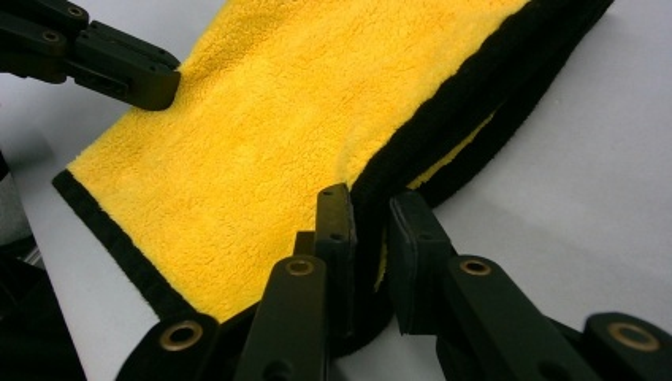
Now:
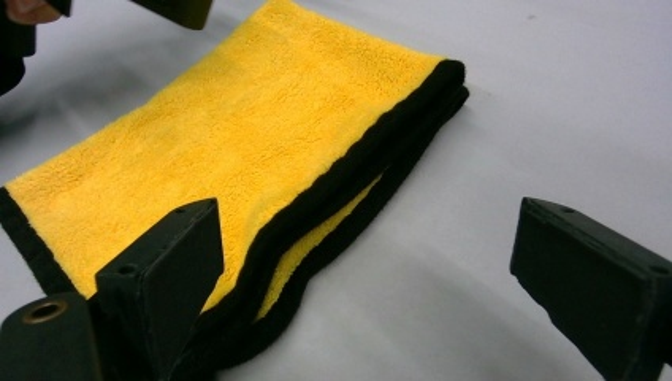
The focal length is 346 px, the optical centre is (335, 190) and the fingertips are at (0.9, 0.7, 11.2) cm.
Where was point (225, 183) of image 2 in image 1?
[305, 138]
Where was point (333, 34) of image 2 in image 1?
out of view
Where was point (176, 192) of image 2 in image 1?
[250, 157]
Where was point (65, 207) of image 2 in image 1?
[132, 184]
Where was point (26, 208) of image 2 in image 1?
[93, 190]
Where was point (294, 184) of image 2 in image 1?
[386, 119]
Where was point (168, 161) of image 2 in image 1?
[234, 121]
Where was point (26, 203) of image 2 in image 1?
[92, 185]
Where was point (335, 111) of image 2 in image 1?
[429, 33]
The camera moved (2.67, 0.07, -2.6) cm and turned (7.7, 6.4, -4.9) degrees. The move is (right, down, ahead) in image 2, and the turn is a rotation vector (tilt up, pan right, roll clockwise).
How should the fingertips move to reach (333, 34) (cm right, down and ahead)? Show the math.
Same point in image 1: out of view, so can't triangulate
Estimated depth ≈ 20.2 cm
Right of the camera = (x - centre x) * depth / focal length = (333 - 335) * 20.2 / 346 = -0.1 cm
Down from the camera = (y - centre y) * depth / focal length = (34 - 190) * 20.2 / 346 = -9.1 cm
From the fingertips = (right, down, depth) - fingertips = (-0.1, -9.1, 20.2) - (0.9, 0.7, 11.2) = (-1.0, -9.8, 9.0) cm
If I closed now, would that point be between the fingertips? no
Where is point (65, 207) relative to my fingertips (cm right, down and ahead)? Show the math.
Same point in image 1: (132, 184)
Lens distortion: small, but there's too little parallax to triangulate reliably
Estimated depth ≈ 17.5 cm
Right of the camera = (x - centre x) * depth / focal length = (65 - 335) * 17.5 / 346 = -13.7 cm
Down from the camera = (y - centre y) * depth / focal length = (207 - 190) * 17.5 / 346 = 0.9 cm
From the fingertips = (right, down, depth) - fingertips = (-13.7, 0.9, 17.5) - (0.9, 0.7, 11.2) = (-14.6, 0.2, 6.3) cm
If I closed now, would that point be between the fingertips? no
